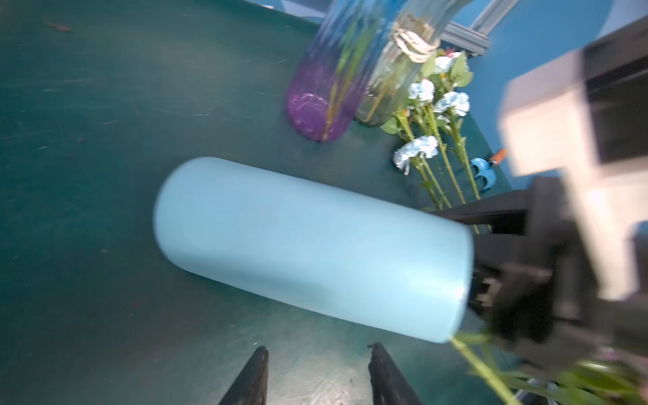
[request] Ranking the vase at (308, 245) and the spot at (443, 370) by distance from the camera, which comes out farther? Tell me briefly.
[reply] My answer is the spot at (443, 370).
[request] The spot at (582, 42) is how far from the camera? Tell me briefly.
[reply] It's 462mm away.
[request] Tell me the distance between the camera and the spot at (62, 27). Tell me briefly.
[reply] Around 256mm.
